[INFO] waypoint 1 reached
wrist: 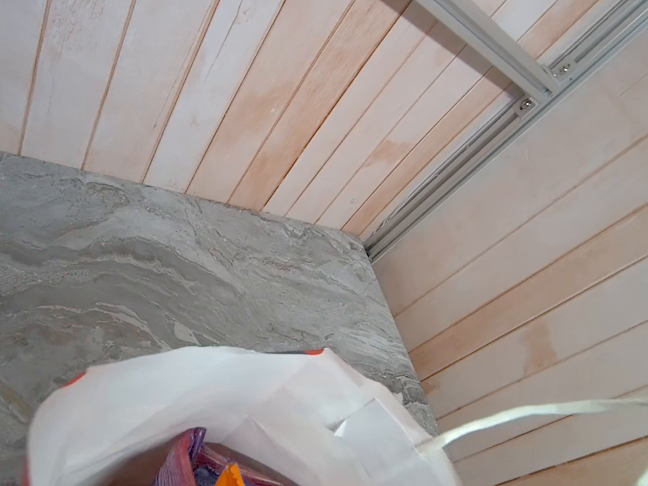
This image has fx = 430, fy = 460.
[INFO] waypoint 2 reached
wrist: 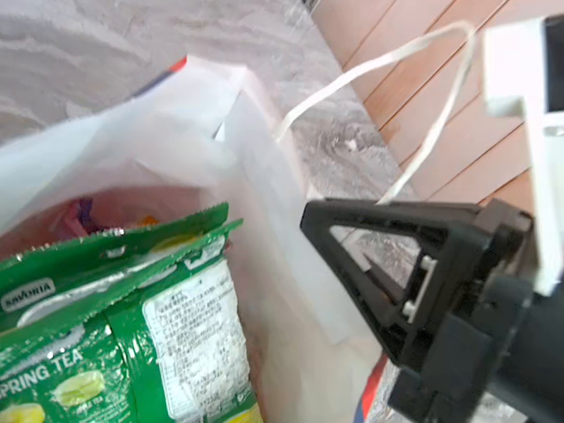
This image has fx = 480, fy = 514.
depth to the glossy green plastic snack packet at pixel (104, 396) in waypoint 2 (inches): 8.2
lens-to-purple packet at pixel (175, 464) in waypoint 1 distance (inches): 9.9
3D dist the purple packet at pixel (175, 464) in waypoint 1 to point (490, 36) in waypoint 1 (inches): 21.8
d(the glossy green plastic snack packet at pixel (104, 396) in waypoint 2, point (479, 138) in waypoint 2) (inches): 24.5
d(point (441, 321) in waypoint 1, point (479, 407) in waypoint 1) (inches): 5.9
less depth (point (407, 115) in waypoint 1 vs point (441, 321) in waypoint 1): point (407, 115) in waypoint 1
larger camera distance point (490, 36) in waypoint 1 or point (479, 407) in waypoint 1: point (479, 407) in waypoint 1
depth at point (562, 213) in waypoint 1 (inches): 27.1
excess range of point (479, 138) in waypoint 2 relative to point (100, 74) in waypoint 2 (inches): 5.9
